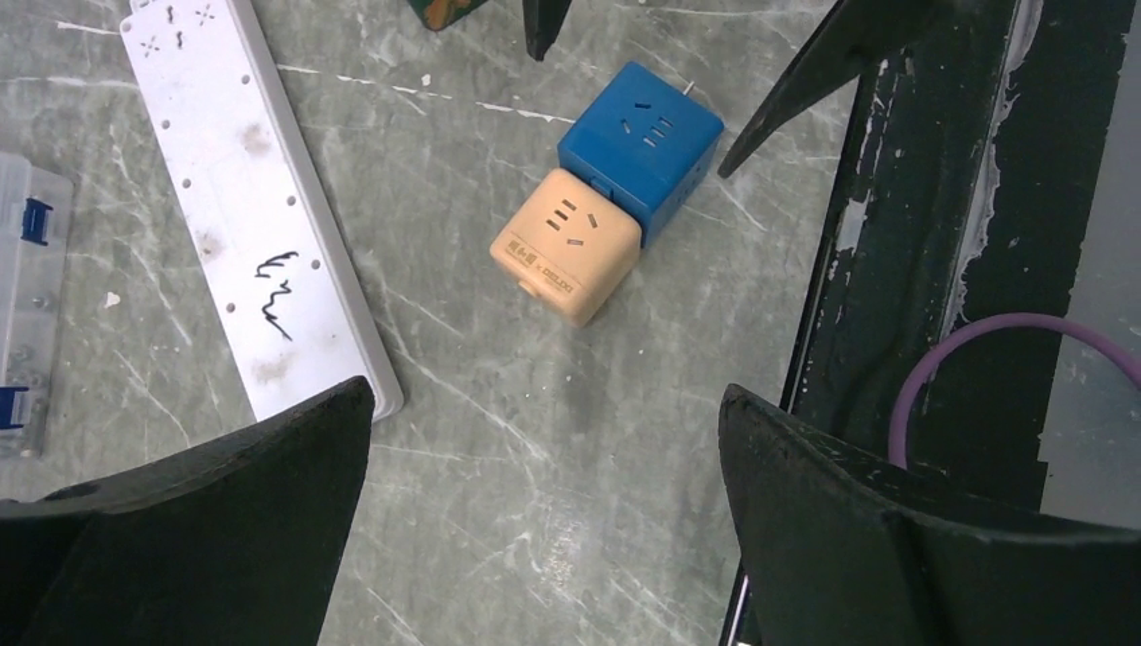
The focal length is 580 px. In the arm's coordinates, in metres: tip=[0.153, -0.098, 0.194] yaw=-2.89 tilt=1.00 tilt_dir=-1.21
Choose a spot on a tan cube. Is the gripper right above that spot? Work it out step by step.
Tan cube: at (564, 248)
Where the gripper would land: (614, 391)
Error right in the picture ~ -0.019 m
Error up in the picture ~ 0.069 m
Picture right, in the arm's axes = (cos(yaw), sin(yaw)) = (cos(-2.89), sin(-2.89)) = (-0.969, -0.249)
Picture up, in the arm's axes = (-sin(yaw), cos(yaw)) = (0.249, -0.969)
Move = error right * picture right + error up * picture up = -0.019 * (-0.969, -0.249) + 0.069 * (0.249, -0.969) = (0.036, -0.062) m
New position = tip + move = (0.153, -0.098) + (0.036, -0.062) = (0.189, -0.160) m
Distance to move = sqrt(0.036**2 + (-0.062)**2) = 0.072 m
Lined up (within 0.02 m)? 0.072 >= 0.02, so no
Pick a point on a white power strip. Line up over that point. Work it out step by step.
White power strip: at (299, 323)
Where the gripper would land: (614, 391)
Error right in the picture ~ -0.179 m
Error up in the picture ~ 0.037 m
Picture right, in the arm's axes = (cos(yaw), sin(yaw)) = (cos(-2.89), sin(-2.89)) = (-0.969, -0.249)
Picture up, in the arm's axes = (-sin(yaw), cos(yaw)) = (0.249, -0.969)
Move = error right * picture right + error up * picture up = -0.179 * (-0.969, -0.249) + 0.037 * (0.249, -0.969) = (0.183, 0.009) m
New position = tip + move = (0.153, -0.098) + (0.183, 0.009) = (0.336, -0.089) m
Distance to move = sqrt(0.183**2 + 0.009**2) = 0.183 m
Lined up before moving (within 0.02 m)? 0.183 >= 0.02, so no
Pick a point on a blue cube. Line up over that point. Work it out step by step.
Blue cube: at (639, 141)
Where the gripper would land: (614, 391)
Error right in the picture ~ 0.017 m
Error up in the picture ~ 0.119 m
Picture right, in the arm's axes = (cos(yaw), sin(yaw)) = (cos(-2.89), sin(-2.89)) = (-0.969, -0.249)
Picture up, in the arm's axes = (-sin(yaw), cos(yaw)) = (0.249, -0.969)
Move = error right * picture right + error up * picture up = 0.017 * (-0.969, -0.249) + 0.119 * (0.249, -0.969) = (0.013, -0.120) m
New position = tip + move = (0.153, -0.098) + (0.013, -0.120) = (0.166, -0.218) m
Distance to move = sqrt(0.013**2 + (-0.120)**2) = 0.121 m
Lined up before moving (within 0.02 m)? 0.121 >= 0.02, so no
